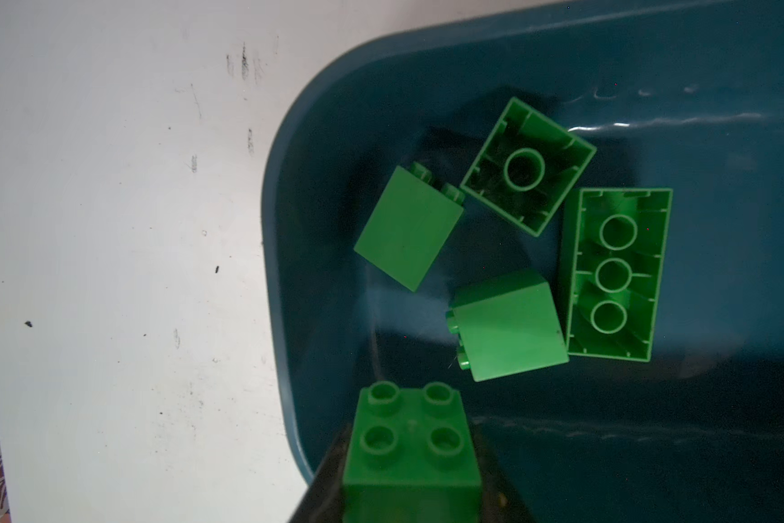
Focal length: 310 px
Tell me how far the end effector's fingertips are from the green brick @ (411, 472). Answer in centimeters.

Looks like 2.8 centimeters.

